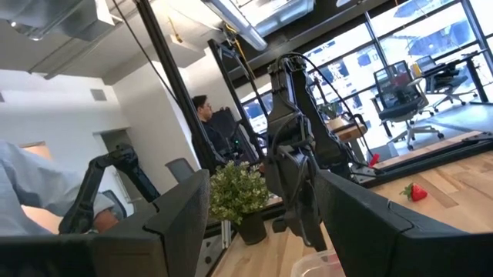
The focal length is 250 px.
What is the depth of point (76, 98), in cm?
369.3
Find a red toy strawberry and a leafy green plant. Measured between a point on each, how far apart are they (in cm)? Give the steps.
Red toy strawberry: at (413, 191), depth ≈ 53.4 cm
Leafy green plant: at (239, 188), depth ≈ 62.9 cm
Difference across the image ≈ 37.6 cm
Depth difference = 62.9 - 53.4 = 9.5 cm
Total distance = sqrt(difference across the image^2 + depth difference^2) = sqrt(37.6^2 + 9.5^2) = 38.8 cm
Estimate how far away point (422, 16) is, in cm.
388.7
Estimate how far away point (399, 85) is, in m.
3.529
